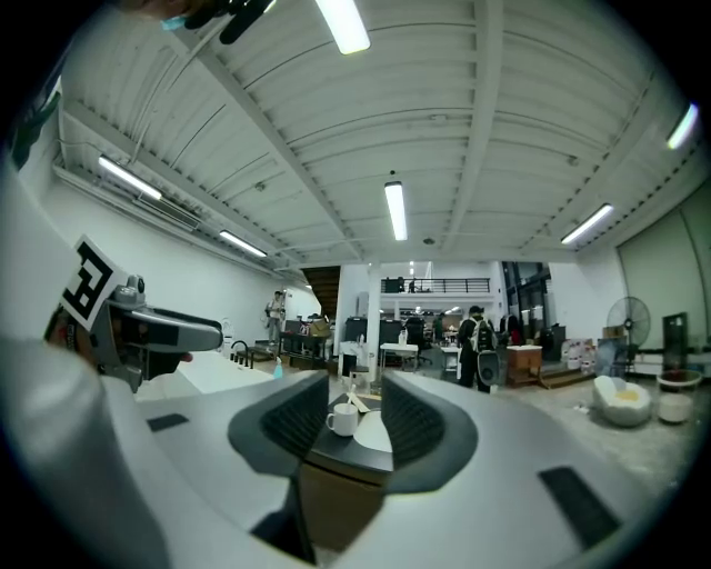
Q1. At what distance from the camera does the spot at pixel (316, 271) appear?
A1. It's 4.8 metres away.

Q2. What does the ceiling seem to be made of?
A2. The ceiling seems to be made of white-painted corrugated metal with beams.

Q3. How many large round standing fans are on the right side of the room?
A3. Just one.

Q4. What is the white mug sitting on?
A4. The white mug is on a dark tabletop.

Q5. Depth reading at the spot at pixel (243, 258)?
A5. About 4.0 metres from the camera.

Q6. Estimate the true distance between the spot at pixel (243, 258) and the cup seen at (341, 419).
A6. 4.8 metres

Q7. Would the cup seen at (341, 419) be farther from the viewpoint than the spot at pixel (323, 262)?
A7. No

